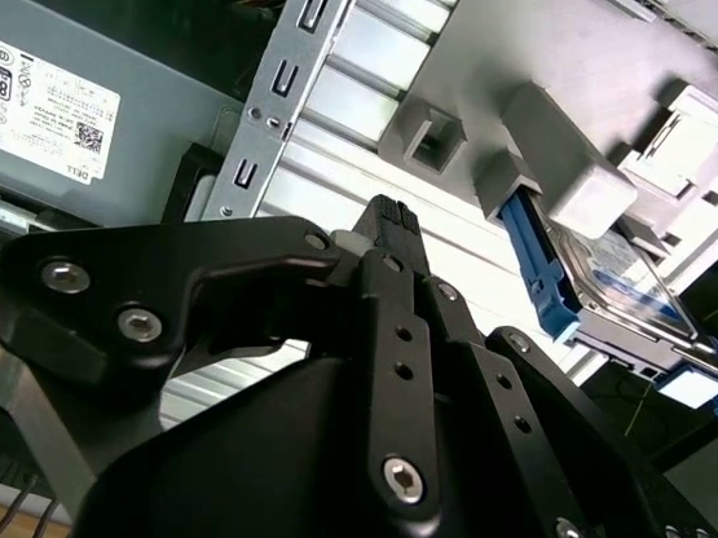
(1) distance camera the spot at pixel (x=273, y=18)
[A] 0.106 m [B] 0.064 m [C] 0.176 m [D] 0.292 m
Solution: [D] 0.292 m
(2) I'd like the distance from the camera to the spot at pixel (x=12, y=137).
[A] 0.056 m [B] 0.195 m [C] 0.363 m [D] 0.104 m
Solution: [B] 0.195 m
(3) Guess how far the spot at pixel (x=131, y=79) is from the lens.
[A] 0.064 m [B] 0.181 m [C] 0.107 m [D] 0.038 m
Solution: [B] 0.181 m
